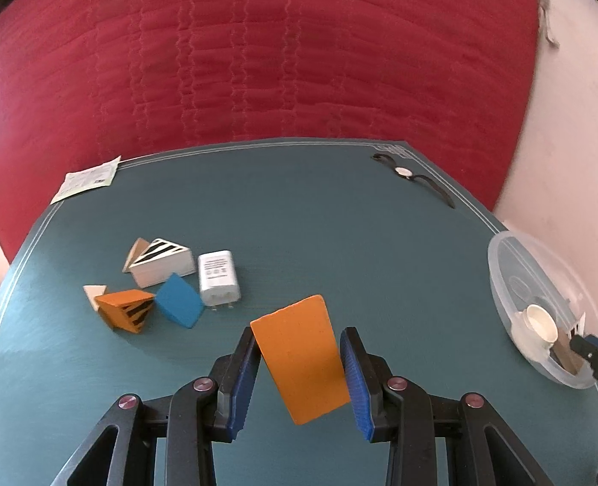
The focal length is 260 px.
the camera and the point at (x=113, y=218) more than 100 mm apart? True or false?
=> True.
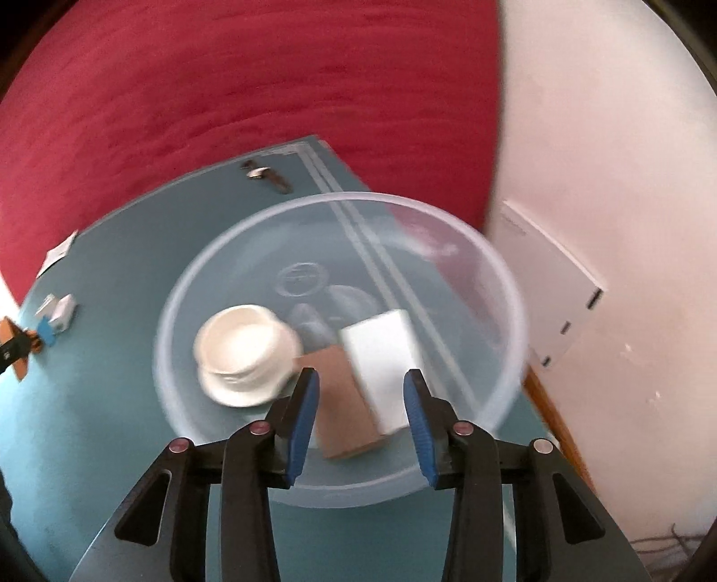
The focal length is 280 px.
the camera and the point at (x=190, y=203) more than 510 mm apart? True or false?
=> False.
